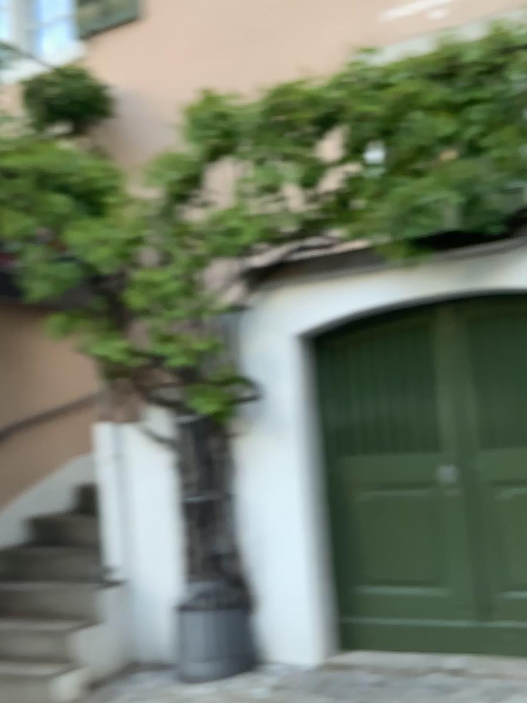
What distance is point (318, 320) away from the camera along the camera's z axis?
15.8 feet

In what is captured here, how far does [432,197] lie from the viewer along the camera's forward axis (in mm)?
4305

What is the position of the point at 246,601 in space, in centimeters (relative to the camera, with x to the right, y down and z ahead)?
(-10, 144, 491)

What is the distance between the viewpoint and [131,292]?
497 cm

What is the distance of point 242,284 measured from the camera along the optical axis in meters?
4.98

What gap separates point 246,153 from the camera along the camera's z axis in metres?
4.82

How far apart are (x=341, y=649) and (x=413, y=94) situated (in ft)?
9.96

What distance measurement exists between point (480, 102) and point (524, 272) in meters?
0.89

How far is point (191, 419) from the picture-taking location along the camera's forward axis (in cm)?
495

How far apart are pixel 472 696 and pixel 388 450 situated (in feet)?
4.48

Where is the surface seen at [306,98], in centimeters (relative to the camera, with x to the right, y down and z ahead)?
(23, -139, 473)

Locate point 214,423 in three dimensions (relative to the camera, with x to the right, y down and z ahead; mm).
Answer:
(-283, 418, 4978)

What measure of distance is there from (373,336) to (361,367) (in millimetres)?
193

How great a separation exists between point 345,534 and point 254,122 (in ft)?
7.82

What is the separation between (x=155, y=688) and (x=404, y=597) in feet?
4.75

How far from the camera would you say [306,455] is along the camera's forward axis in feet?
16.0

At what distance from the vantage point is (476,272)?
4417mm

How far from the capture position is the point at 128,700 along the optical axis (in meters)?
4.50
